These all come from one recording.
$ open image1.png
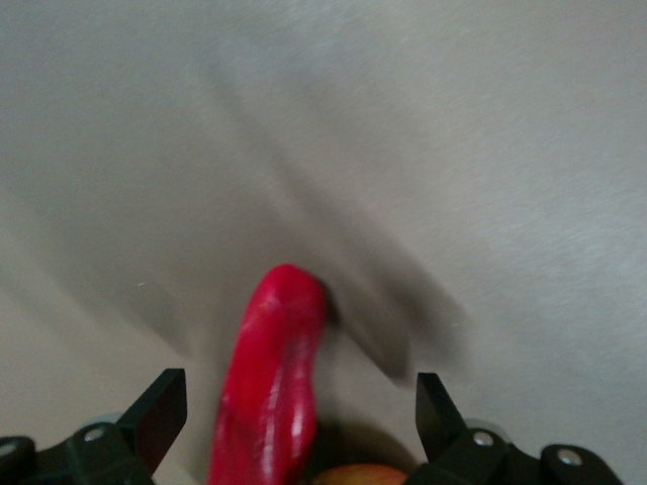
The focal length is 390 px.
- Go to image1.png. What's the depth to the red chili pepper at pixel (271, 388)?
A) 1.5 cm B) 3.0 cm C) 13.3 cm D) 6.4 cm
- C)
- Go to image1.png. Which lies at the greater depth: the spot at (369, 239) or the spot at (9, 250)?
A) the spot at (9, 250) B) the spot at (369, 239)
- A)
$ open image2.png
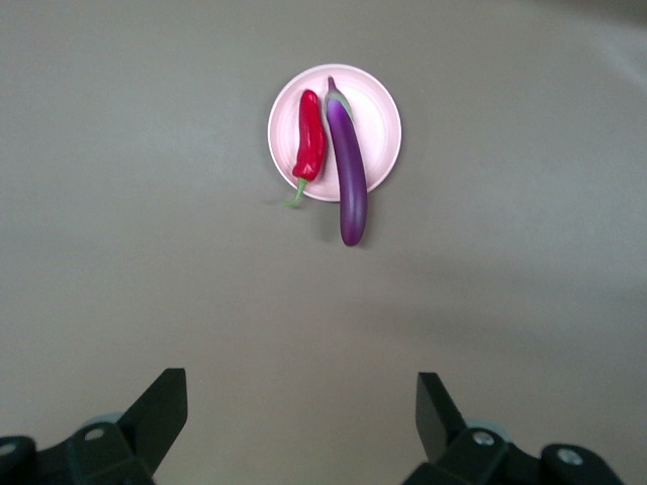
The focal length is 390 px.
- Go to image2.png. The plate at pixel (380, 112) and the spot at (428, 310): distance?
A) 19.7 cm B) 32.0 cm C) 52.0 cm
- B)
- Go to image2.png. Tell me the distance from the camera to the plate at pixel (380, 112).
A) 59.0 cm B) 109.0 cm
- A)
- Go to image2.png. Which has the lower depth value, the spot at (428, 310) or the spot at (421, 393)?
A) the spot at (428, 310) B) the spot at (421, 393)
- B)
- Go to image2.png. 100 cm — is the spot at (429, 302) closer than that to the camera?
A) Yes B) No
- A)
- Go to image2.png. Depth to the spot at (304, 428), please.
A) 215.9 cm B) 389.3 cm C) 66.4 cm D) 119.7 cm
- C)
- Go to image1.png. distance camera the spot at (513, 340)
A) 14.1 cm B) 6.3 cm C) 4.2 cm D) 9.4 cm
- A)
